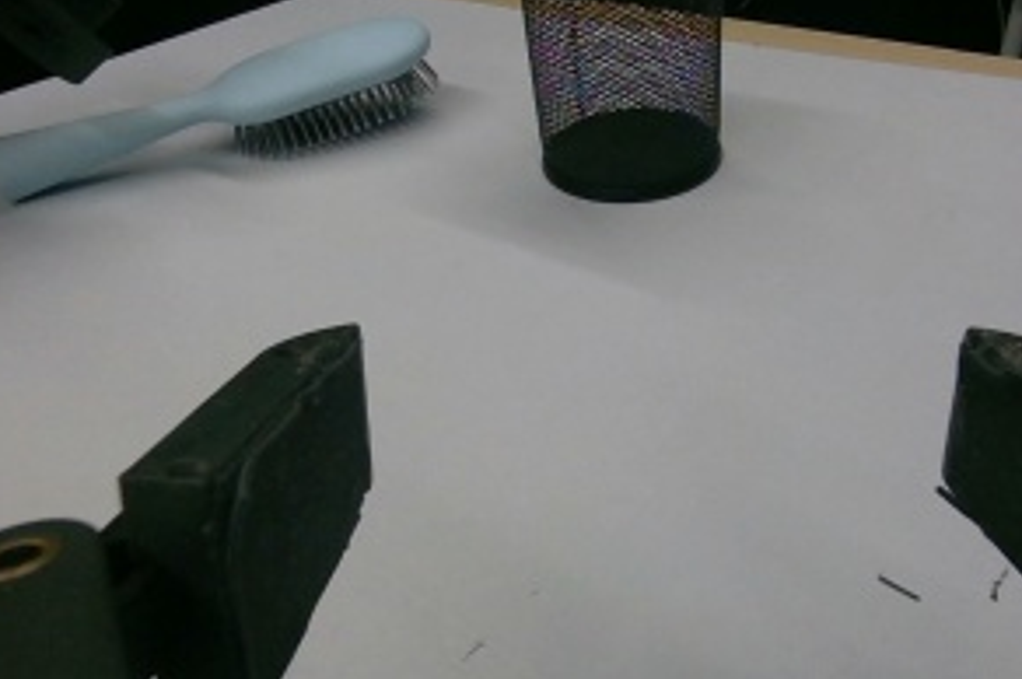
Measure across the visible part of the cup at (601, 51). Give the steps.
Physical size ≈ 7.5 cm
Opposite edges: (529, 48), (718, 56)
Size in pixels = sqrt((718 - 529)^2 + (56 - 48)^2) = 189 px
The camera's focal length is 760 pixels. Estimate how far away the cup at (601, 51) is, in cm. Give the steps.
Depth = focal length * physical size / size in pixels = 760 * 7.5 / 189 = 30.2 cm
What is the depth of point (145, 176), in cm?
38.5
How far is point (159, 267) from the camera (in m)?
0.315
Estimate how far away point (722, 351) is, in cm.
24.8
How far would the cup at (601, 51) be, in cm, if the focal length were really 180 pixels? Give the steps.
Depth = focal length * physical size / size in pixels = 180 * 7.5 / 189 = 7.1 cm
